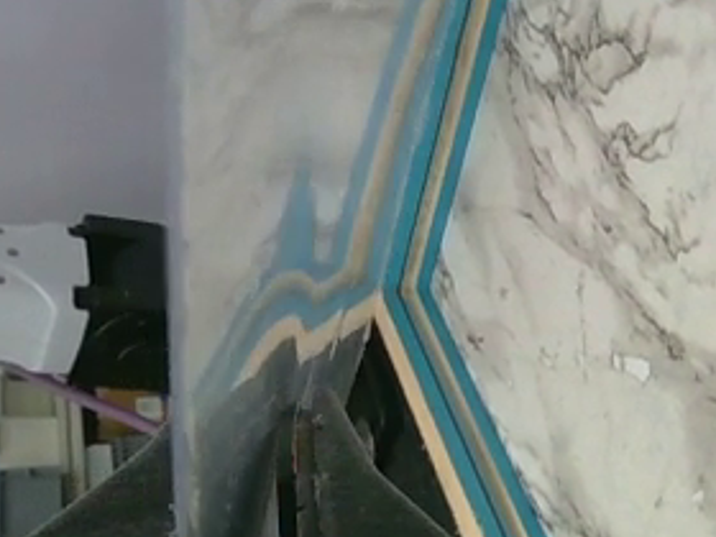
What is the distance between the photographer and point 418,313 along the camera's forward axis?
45.0 centimetres

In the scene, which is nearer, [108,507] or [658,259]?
[108,507]

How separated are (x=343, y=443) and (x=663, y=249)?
0.608 ft

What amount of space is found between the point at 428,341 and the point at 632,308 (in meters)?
0.153

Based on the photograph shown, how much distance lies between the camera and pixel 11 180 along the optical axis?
809 mm

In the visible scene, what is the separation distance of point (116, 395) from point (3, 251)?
0.309 ft

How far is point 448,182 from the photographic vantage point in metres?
0.408

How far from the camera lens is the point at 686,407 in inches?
10.64

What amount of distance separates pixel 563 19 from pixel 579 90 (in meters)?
0.025

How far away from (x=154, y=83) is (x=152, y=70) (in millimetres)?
12

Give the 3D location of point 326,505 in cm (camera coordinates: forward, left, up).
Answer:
(9.5, 0.3, -2.3)

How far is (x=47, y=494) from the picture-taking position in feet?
8.011

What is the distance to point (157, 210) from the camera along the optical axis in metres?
0.872

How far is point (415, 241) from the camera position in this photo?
0.438 meters

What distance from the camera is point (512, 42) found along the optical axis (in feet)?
1.167

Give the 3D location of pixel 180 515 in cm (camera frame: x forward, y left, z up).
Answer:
(9.2, 1.6, -2.3)

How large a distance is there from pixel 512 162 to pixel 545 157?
24mm

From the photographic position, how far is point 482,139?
0.383 meters

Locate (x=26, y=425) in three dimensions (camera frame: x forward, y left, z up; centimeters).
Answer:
(256.0, 86.0, -40.7)
